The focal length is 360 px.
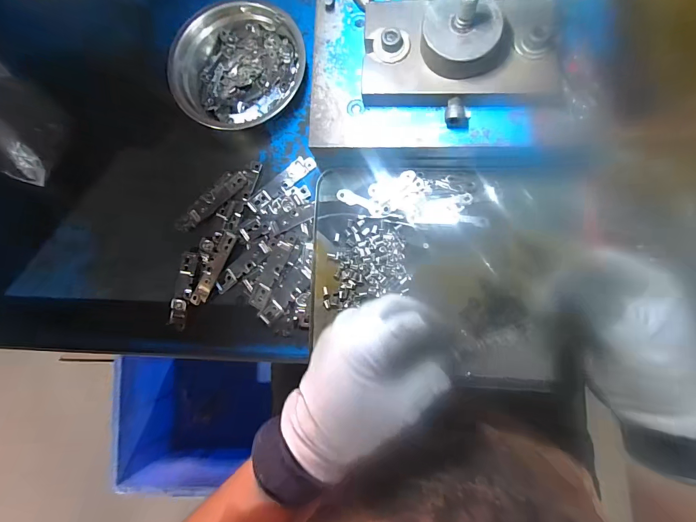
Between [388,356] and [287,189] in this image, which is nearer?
[388,356]

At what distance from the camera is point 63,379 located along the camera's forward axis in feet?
7.299

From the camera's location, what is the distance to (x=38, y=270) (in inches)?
18.44

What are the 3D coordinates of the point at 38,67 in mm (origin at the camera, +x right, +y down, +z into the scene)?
(-359, -227, 430)

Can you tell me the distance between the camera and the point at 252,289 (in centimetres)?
40.4

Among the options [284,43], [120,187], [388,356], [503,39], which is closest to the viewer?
[388,356]

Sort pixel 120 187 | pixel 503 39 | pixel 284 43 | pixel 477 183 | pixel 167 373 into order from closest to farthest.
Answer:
pixel 503 39 → pixel 477 183 → pixel 284 43 → pixel 120 187 → pixel 167 373

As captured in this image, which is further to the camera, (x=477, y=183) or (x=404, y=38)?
(x=477, y=183)

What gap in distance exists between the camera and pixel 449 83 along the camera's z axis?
0.272 meters

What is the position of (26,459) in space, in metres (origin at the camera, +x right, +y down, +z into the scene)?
(-1.696, 1.048, 2.024)

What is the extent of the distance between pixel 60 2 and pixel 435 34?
0.476m

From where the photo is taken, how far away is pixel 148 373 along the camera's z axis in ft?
2.803

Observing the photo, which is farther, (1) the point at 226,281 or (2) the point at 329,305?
(1) the point at 226,281

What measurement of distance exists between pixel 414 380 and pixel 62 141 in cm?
50.3

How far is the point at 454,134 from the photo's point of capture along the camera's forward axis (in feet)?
0.961

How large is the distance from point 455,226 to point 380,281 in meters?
0.087

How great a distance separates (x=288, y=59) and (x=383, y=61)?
0.155m

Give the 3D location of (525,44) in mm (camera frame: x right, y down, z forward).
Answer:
(136, -165, 259)

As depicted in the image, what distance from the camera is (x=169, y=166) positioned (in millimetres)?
462

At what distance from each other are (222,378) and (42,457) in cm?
193.9

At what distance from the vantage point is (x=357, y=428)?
9.33 inches

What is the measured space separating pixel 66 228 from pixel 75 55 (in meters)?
0.215

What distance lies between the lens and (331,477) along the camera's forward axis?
0.781ft
